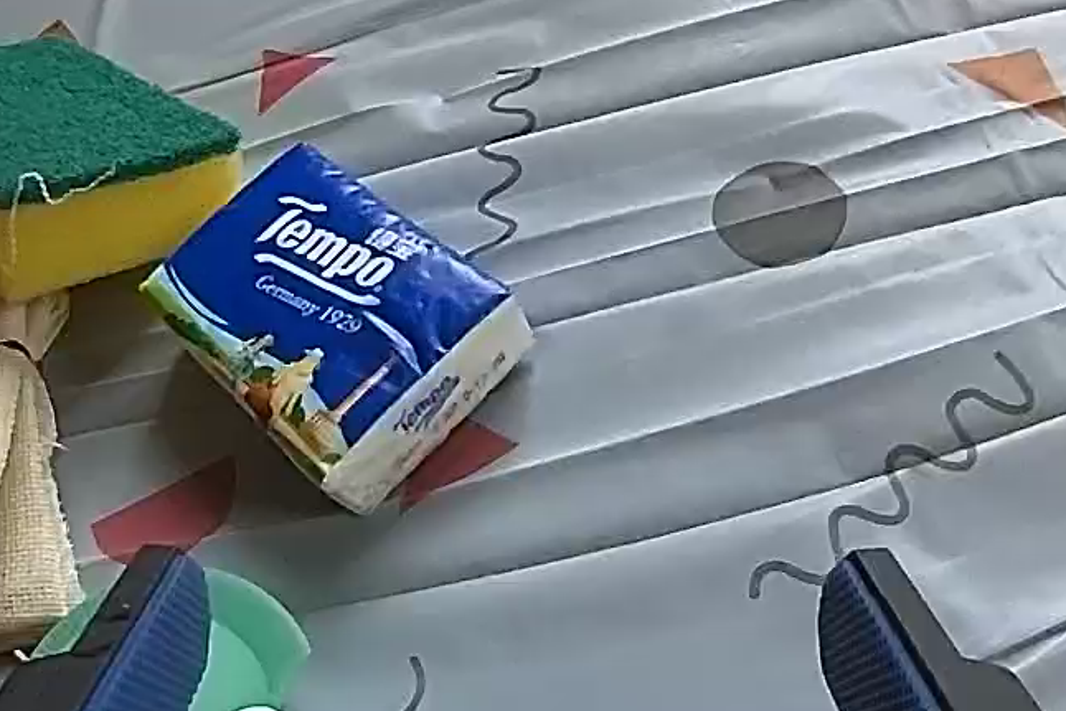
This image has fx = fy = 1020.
Suppose the image is rotated 180 degrees. Which of the sponge or the tissue pack would end up nearer the top edge?
the tissue pack
Seen from the camera, which direction should I sweep my arm to get from the tissue pack over to the sponge: left or right?
left
If a sideways scanning beam hits the tissue pack after the sponge, is it travelling toward the right or left?
right
